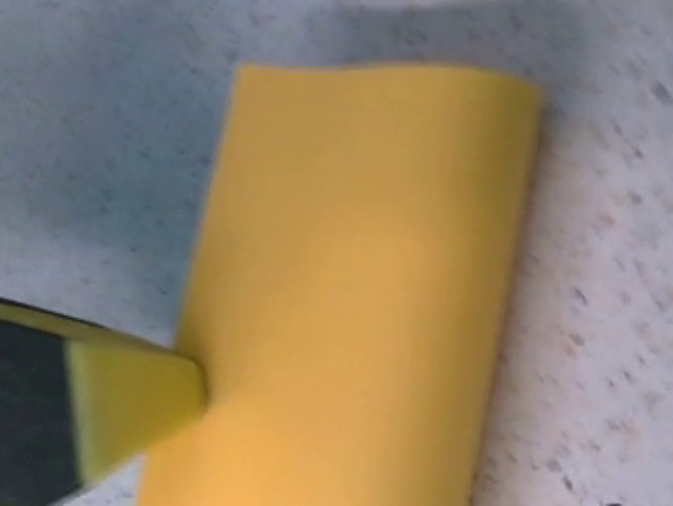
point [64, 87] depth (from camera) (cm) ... 37
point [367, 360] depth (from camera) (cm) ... 20
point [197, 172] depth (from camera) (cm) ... 30
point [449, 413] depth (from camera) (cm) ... 20
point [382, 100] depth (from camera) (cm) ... 21
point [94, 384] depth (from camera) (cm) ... 19
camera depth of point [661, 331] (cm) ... 19
